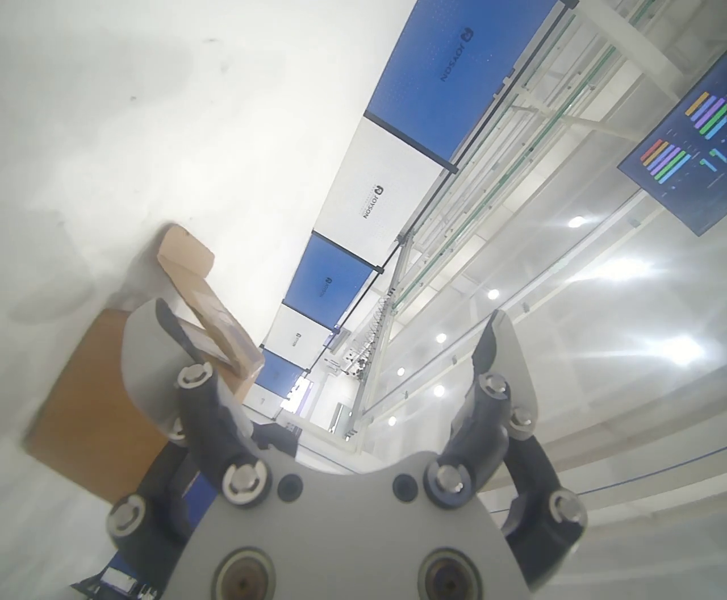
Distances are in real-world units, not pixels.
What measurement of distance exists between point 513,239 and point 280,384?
555.5 centimetres

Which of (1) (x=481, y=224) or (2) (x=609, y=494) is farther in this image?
(1) (x=481, y=224)

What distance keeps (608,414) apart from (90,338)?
6.258 metres

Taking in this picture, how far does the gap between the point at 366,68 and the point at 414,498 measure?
0.403m

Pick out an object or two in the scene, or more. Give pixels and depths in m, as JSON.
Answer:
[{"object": "brown carton", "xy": [85, 408], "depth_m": 0.123}]

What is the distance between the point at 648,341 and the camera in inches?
134.96

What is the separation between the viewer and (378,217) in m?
3.231

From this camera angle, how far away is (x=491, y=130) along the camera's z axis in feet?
16.526

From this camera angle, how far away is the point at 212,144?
0.466 ft

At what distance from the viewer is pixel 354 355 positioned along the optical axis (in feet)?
24.856

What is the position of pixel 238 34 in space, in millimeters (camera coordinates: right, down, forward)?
(-52, -119, 114)

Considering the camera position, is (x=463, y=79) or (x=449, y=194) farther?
(x=449, y=194)

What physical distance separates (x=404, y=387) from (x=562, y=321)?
11.206 ft

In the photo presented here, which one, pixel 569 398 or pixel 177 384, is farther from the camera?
pixel 569 398

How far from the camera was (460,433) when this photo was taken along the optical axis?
0.075 m

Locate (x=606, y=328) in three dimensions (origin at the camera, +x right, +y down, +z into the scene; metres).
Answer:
(3.780, 0.429, 3.873)

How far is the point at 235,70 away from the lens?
126mm

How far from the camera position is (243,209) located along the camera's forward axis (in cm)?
22.2
